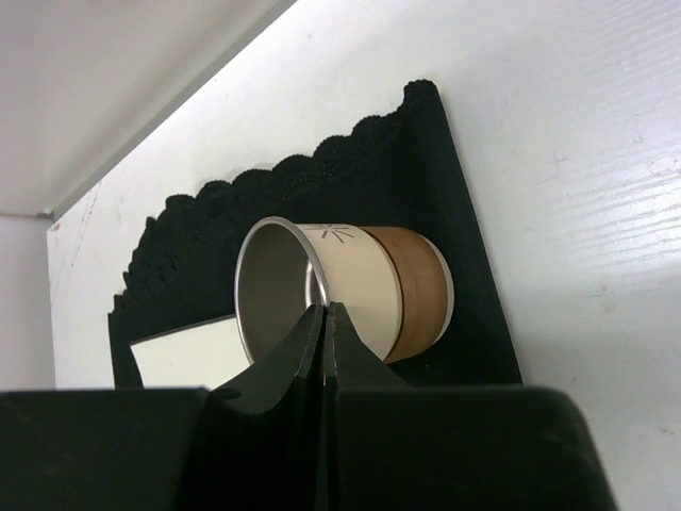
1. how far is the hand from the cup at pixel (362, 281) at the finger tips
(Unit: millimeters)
20 mm
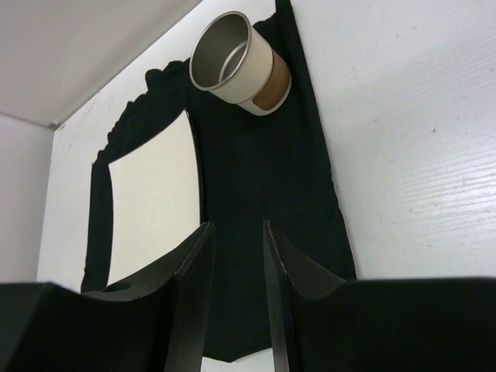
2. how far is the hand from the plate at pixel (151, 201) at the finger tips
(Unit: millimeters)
296 mm
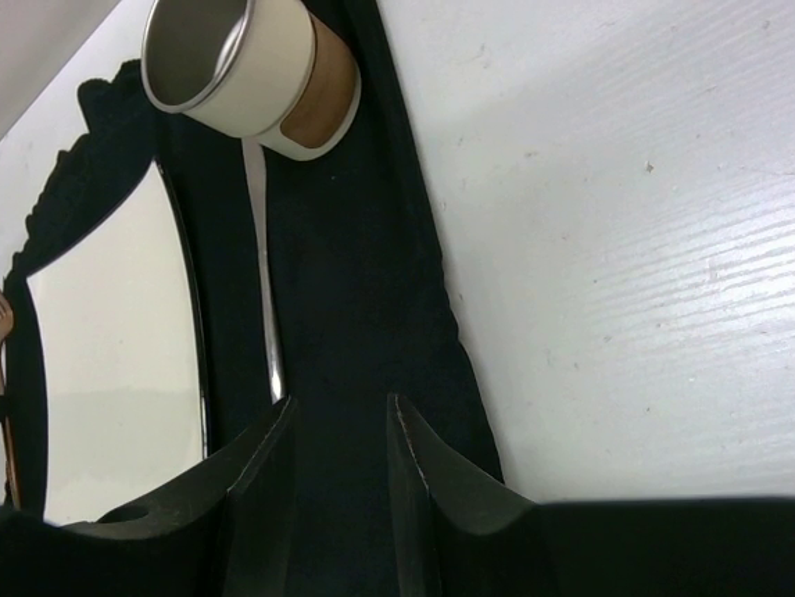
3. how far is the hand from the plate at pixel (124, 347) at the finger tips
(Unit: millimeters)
267 mm
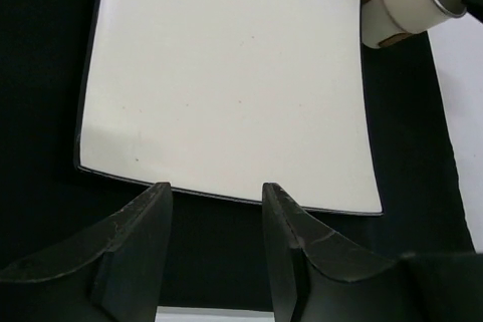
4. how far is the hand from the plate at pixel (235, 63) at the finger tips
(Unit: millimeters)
141 mm
